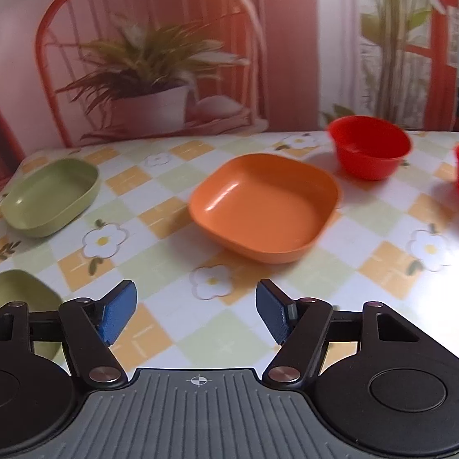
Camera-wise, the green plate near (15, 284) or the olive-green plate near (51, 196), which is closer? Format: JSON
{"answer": "green plate"}
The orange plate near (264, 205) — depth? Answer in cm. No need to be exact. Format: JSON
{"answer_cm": 35}
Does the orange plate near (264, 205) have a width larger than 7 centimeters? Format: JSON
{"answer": true}
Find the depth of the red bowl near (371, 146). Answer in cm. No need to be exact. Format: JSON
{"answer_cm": 39}
